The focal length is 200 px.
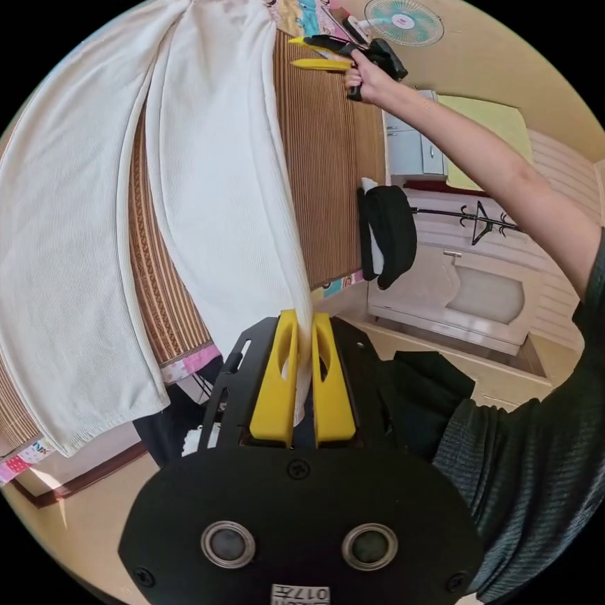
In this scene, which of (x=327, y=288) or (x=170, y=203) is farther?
(x=327, y=288)

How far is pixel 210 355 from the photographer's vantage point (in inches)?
11.97

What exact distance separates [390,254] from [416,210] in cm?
149.7

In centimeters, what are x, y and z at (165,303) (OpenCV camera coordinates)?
(-19.4, -0.1, 24.2)

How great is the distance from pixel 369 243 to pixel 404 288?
5.768 ft

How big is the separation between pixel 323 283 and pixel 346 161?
394 mm

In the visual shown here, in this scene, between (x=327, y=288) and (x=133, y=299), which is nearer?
(x=133, y=299)

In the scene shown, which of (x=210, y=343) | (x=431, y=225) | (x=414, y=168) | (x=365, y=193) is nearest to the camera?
(x=210, y=343)

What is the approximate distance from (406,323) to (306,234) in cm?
217.8

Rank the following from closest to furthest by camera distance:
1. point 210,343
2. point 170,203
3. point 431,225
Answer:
1. point 170,203
2. point 210,343
3. point 431,225

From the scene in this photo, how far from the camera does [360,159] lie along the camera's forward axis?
0.565m

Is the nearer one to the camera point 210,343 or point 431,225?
point 210,343

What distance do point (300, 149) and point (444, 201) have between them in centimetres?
188.1

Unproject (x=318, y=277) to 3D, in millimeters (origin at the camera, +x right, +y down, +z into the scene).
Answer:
(45, -73, 559)

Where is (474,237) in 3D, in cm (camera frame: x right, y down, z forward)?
(165.4, -66.7, 141.3)

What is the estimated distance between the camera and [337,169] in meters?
0.490

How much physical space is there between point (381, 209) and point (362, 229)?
0.109 metres

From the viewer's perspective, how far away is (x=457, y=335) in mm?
1868

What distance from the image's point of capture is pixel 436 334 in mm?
2022

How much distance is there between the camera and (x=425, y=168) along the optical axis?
1190 millimetres

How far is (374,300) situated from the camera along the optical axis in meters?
2.389

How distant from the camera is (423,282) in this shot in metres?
1.978

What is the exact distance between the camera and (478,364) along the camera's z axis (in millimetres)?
1018
